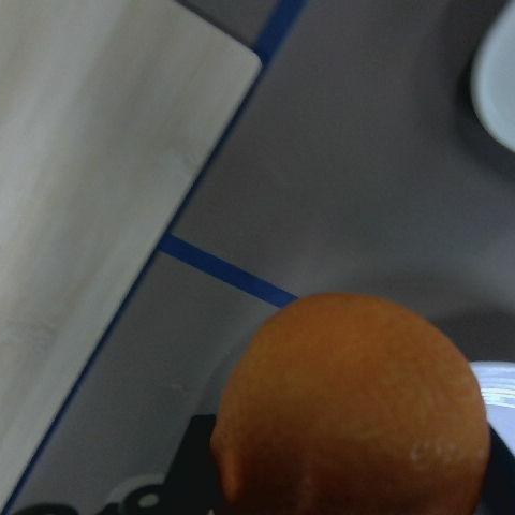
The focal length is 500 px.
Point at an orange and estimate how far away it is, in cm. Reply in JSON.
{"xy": [352, 412], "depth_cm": 12.0}
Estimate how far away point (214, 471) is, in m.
0.120
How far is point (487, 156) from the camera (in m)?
0.228
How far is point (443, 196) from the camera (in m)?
0.235
